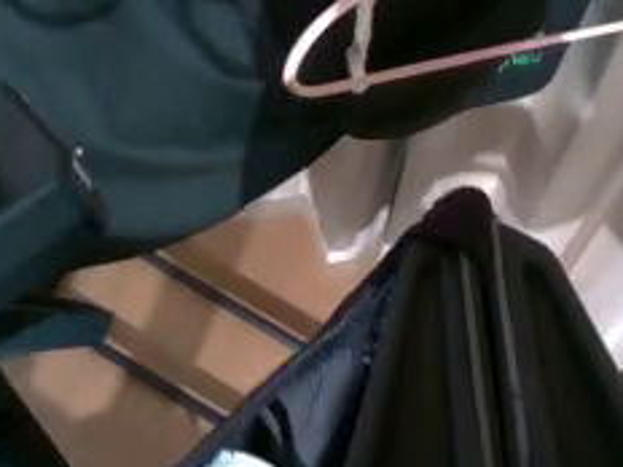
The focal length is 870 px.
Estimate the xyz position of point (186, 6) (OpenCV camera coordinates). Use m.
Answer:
(-0.070, -0.131, 0.527)

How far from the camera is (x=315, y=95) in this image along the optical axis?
0.599 meters

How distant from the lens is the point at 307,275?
1419mm

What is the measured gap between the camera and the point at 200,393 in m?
1.311

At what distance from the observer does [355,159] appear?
1.166 metres

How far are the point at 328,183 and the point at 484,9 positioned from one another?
64.0 centimetres

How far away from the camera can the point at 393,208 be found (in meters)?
1.211

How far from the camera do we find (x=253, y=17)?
535 mm

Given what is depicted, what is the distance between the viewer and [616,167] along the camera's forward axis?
3.249 ft

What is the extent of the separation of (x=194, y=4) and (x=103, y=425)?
88.9cm

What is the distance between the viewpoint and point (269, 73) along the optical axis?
0.586 metres

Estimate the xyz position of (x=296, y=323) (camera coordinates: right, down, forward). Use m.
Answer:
(-0.019, 0.142, 1.373)

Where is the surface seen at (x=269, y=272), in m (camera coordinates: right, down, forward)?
(-0.062, 0.064, 1.416)

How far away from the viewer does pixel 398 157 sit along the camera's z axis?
1116 mm
